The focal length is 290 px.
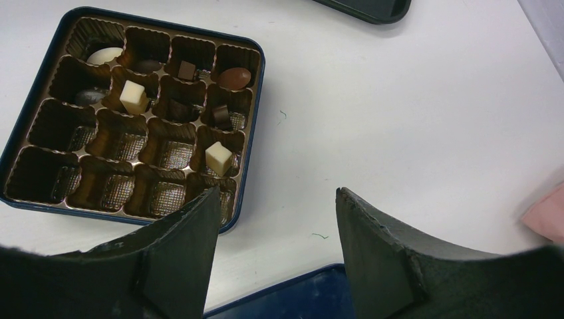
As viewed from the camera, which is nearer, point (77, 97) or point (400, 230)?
point (400, 230)

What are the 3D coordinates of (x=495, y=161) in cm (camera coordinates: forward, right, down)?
(34.1, 25.7, 0.2)

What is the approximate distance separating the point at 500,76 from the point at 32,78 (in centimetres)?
55.3

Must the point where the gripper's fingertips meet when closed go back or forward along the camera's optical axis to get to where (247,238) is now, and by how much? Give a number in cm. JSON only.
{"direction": "forward", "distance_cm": 12.9}

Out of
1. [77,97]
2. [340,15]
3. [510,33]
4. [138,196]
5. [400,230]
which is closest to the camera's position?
[400,230]

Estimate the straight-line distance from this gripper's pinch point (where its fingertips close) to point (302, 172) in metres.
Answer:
0.157

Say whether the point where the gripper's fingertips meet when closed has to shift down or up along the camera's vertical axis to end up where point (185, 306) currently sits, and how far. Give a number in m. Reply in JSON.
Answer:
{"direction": "down", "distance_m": 0.031}

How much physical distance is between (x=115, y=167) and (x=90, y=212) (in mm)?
51

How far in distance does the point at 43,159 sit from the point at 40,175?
0.049 feet

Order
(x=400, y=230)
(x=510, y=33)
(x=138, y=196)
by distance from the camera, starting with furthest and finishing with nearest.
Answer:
1. (x=510, y=33)
2. (x=138, y=196)
3. (x=400, y=230)

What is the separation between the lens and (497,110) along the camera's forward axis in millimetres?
362

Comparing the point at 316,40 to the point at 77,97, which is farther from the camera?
the point at 316,40

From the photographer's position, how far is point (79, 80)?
0.881 feet

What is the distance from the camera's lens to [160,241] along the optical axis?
79mm

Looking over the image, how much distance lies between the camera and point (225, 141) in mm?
273

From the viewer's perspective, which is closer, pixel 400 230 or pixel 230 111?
pixel 400 230

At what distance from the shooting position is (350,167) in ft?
1.028

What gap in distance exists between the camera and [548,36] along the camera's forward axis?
1.326 ft

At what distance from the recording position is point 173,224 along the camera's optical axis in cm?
9.4

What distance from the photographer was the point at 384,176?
31.6 centimetres

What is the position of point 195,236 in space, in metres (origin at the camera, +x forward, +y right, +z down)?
(0.103, -0.031, 0.027)

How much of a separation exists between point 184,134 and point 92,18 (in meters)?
0.135

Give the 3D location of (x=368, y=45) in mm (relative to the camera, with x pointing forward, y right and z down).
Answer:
(361, 111, -145)

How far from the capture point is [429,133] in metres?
0.339

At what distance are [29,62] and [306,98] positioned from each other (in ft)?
0.967

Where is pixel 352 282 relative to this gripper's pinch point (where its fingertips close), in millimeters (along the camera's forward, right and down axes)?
(-35, 31, 32)

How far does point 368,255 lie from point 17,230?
1.014ft
